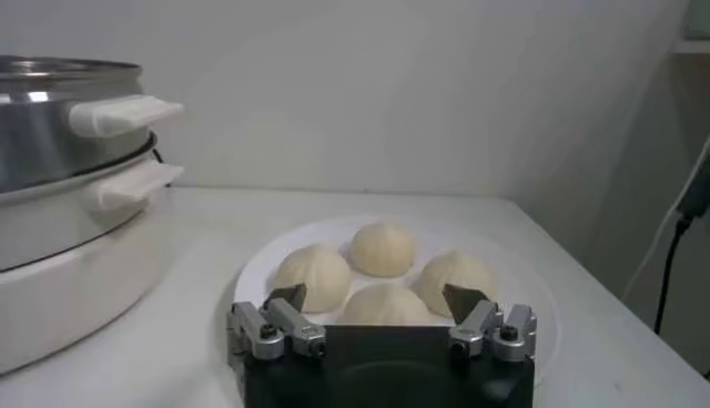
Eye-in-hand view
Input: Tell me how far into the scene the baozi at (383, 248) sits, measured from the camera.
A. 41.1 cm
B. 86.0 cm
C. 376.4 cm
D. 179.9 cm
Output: A
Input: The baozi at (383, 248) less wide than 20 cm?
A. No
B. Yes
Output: B
